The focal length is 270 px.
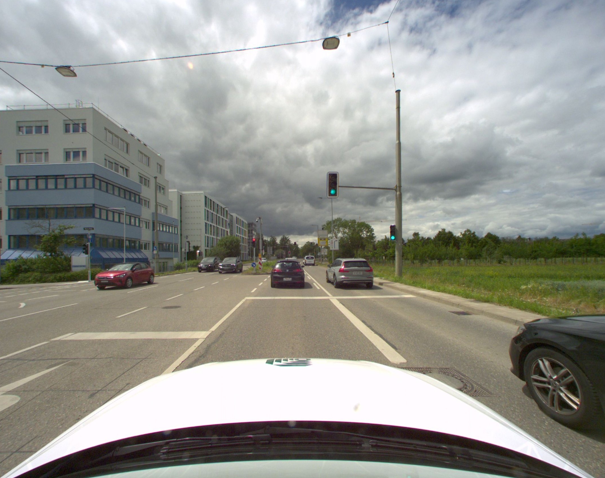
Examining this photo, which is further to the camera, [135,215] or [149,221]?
[149,221]

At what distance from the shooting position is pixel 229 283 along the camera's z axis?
53.4 ft

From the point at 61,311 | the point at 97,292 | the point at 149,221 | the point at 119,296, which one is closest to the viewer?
the point at 61,311

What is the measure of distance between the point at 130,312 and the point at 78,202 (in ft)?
112

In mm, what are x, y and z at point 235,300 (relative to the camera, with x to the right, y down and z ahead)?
(-2389, 2171, 9510)

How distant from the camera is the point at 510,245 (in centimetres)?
5678

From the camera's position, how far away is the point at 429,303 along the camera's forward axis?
8.81 m

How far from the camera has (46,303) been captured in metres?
9.88

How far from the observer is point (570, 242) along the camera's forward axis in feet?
188

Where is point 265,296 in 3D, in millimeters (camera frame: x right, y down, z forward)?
(-1482, 2245, 10673)

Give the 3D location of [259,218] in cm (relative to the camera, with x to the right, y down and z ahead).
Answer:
(-519, -235, 3274)

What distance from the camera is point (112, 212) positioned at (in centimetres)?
3593

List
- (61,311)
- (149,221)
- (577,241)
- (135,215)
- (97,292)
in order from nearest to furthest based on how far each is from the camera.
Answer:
(61,311)
(97,292)
(135,215)
(149,221)
(577,241)

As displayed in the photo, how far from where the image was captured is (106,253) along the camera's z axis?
33.4m

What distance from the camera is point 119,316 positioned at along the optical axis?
7020 millimetres

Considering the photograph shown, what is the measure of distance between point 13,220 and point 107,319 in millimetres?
40444

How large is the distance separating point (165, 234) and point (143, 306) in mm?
46861

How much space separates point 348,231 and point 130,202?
52231 mm

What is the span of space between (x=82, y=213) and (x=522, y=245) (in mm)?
73978

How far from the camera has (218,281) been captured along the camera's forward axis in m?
17.8

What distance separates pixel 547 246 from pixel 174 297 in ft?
228

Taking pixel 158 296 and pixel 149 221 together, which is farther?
pixel 149 221

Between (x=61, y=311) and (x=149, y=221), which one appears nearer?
(x=61, y=311)
